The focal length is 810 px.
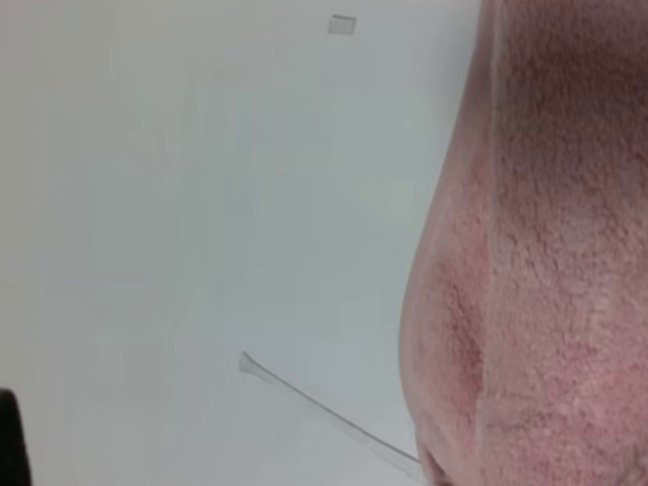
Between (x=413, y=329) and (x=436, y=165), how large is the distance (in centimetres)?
4.4

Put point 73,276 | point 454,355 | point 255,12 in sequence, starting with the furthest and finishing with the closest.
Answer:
point 73,276 → point 255,12 → point 454,355

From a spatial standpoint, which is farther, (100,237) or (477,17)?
(100,237)

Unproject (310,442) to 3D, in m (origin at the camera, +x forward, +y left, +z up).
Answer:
(0.242, 0.004, -0.060)

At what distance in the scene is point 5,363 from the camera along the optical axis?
1.088ft

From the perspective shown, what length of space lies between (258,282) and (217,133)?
4.9 centimetres

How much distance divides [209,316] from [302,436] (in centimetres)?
5.0

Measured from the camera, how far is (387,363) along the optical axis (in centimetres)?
22.5

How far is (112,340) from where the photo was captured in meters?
0.291

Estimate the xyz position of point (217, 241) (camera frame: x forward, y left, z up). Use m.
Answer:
(0.259, 0.034, 0.001)

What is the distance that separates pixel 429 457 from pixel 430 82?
3.90 inches

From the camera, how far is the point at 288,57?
23.6cm

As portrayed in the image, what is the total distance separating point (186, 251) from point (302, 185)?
0.053 metres

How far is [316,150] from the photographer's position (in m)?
0.232

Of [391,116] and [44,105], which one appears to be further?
[44,105]

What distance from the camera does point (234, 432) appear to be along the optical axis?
0.850ft

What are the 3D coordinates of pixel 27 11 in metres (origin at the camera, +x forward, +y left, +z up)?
(0.306, 0.112, 0.087)

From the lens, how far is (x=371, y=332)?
22.6 cm

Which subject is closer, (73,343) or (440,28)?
(440,28)

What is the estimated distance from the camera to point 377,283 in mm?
224

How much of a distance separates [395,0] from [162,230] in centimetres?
11.2

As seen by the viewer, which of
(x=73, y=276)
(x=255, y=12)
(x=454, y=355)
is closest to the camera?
(x=454, y=355)

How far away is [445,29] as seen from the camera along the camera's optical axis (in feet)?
0.671
